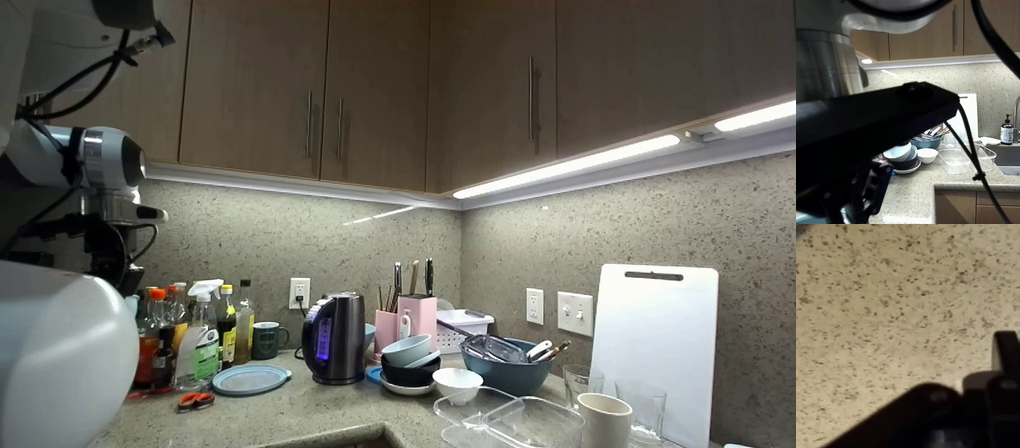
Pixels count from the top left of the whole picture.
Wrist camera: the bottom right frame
distance from camera to the point at 942,265: 0.398 m
camera-to-point at 931,339 distance: 0.426 m
the point at 849,237 camera depth: 0.402 m
lens-to-point at 916,266 distance: 0.402 m
lens-to-point at 906,359 distance: 0.438 m
